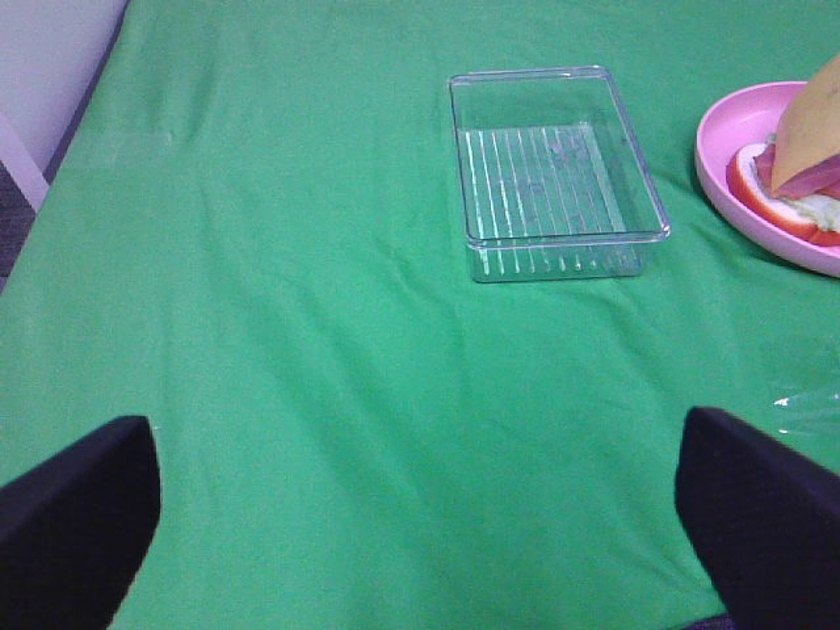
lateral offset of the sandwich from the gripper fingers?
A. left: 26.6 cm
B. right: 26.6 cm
B
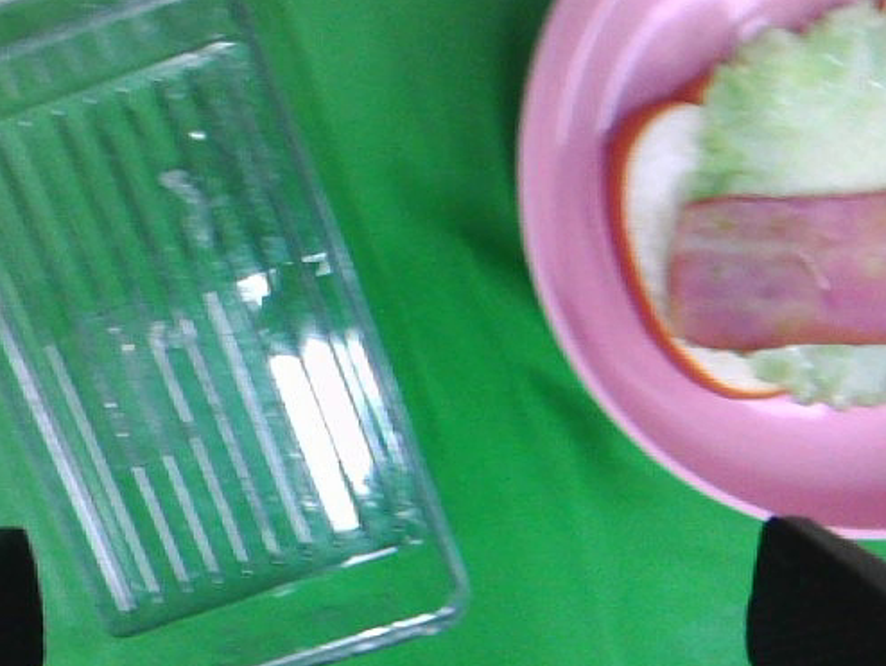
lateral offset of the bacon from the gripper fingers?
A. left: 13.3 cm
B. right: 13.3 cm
B
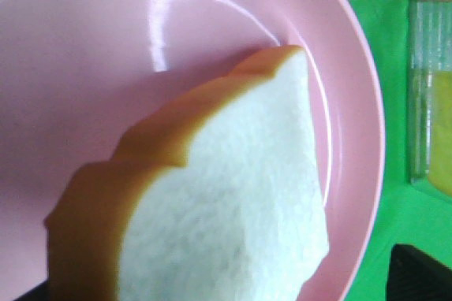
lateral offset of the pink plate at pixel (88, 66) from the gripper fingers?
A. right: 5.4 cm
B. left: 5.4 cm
B
